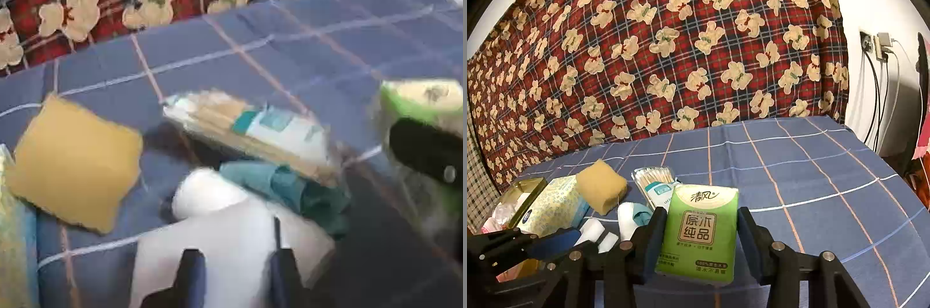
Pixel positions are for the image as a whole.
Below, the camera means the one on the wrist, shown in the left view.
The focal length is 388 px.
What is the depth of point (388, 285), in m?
0.170
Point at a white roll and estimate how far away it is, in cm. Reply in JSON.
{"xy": [204, 193], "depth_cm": 18.2}
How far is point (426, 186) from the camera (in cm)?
13.2
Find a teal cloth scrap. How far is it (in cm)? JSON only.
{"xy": [288, 183], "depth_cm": 17.8}
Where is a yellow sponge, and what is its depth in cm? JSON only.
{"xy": [75, 161], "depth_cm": 18.0}
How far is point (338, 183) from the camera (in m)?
0.188
